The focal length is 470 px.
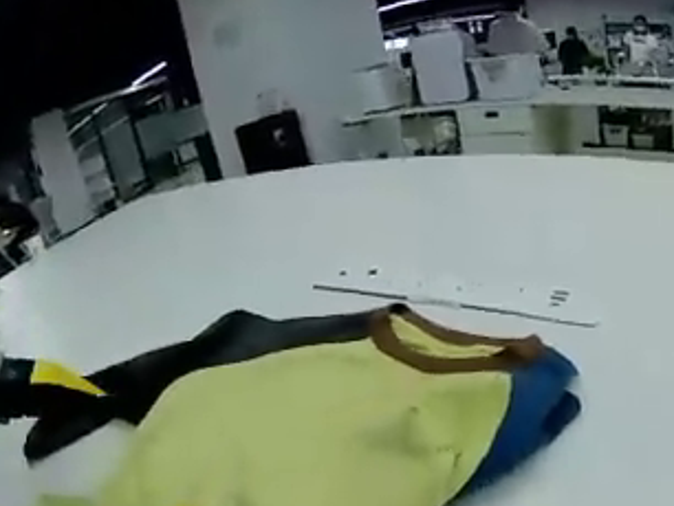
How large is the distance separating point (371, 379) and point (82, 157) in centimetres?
665.7

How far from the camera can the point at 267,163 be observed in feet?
9.330

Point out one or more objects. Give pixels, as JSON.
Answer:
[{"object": "clear strip", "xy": [457, 295]}]

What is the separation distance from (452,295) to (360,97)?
237.9 centimetres

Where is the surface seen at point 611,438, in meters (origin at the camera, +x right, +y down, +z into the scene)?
(0.154, 0.101, 0.213)

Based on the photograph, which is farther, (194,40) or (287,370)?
(194,40)

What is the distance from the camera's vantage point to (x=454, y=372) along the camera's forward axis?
299 mm

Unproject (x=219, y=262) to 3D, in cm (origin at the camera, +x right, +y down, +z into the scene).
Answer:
(-17.8, 1.1, 68.8)

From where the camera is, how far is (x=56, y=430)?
0.355 m

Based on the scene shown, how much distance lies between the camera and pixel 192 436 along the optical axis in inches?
11.55

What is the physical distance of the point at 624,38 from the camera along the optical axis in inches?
176.05

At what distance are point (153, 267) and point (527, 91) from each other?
6.552 feet

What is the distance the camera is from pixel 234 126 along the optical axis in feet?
10.456

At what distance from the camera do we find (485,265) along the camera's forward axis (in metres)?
0.458

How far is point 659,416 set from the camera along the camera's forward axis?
215 millimetres

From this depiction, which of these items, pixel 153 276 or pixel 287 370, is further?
pixel 153 276

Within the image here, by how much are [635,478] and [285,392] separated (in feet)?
0.791

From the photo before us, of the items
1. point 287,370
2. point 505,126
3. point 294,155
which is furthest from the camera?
point 294,155
